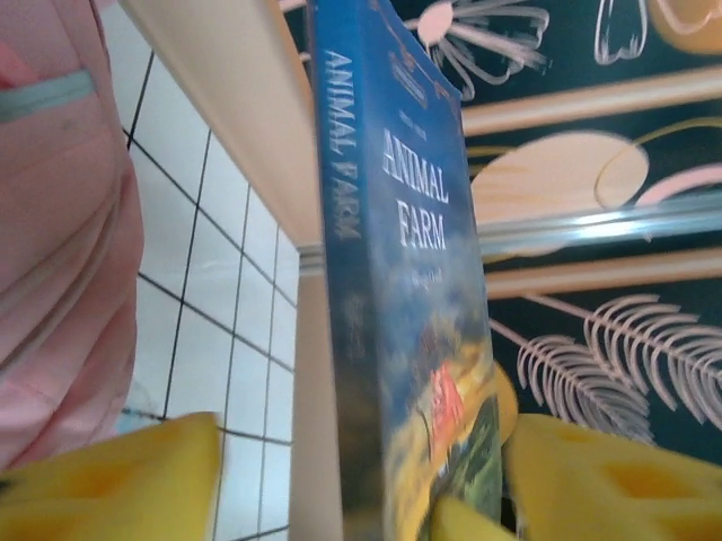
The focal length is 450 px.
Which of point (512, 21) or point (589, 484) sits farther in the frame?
point (512, 21)

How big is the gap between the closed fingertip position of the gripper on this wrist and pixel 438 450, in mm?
51

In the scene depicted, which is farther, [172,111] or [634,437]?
[634,437]

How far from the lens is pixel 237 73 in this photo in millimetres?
448

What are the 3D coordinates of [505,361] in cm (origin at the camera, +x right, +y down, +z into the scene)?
(22.2, 13.3, 67.2)

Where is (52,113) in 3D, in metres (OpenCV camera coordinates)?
(-0.123, -0.064, 0.178)

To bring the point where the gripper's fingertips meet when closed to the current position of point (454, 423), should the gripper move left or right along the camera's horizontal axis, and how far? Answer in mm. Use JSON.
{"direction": "right", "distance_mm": 31}

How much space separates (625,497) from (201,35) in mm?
464

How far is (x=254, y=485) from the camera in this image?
0.49 metres

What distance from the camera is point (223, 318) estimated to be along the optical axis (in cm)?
46.4

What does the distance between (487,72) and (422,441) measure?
0.45m

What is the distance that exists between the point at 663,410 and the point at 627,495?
0.67 meters

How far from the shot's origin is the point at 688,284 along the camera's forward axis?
656 millimetres

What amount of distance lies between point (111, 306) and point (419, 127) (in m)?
0.17

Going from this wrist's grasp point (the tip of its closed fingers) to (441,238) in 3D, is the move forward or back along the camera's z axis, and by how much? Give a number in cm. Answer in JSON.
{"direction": "forward", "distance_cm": 6.7}

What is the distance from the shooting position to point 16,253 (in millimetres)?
161

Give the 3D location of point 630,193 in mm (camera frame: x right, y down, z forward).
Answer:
(405, -119, 661)

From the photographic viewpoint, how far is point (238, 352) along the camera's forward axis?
1.610ft

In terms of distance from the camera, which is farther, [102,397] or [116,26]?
[116,26]

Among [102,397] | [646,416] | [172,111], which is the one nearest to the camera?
[102,397]

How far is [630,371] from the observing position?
0.63 m

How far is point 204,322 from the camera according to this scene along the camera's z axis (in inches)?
16.84

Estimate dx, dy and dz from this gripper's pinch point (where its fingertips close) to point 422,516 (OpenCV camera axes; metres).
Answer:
(0.016, 0.031, 0.024)

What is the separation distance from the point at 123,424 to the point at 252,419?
212mm

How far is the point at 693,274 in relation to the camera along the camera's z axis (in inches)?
25.96

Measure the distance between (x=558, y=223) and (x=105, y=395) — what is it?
688 millimetres

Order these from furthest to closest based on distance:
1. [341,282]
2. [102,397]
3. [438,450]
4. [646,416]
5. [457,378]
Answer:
[646,416] → [102,397] → [457,378] → [438,450] → [341,282]
